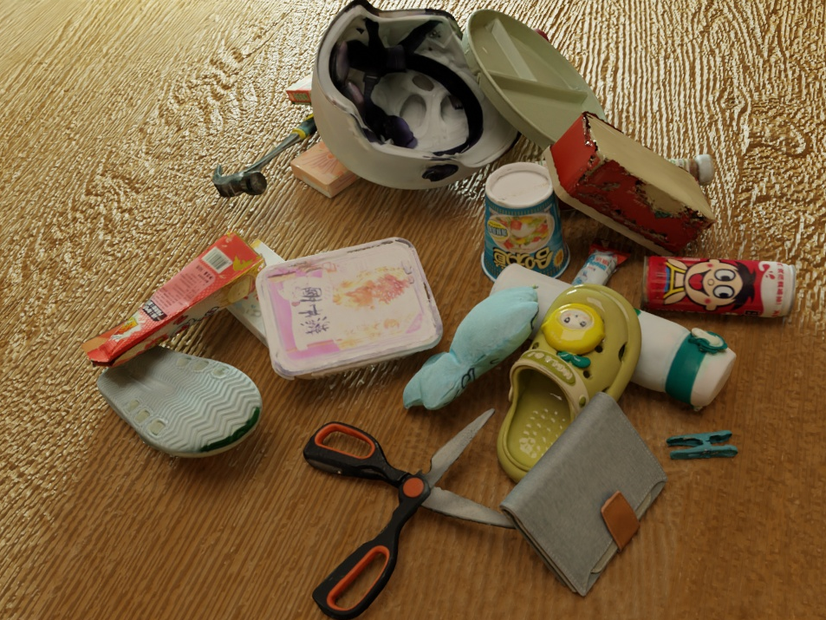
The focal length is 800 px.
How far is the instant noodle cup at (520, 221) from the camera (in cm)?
84.6
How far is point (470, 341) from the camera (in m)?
0.718
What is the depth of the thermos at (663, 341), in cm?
74.9
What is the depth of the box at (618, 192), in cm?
80.7
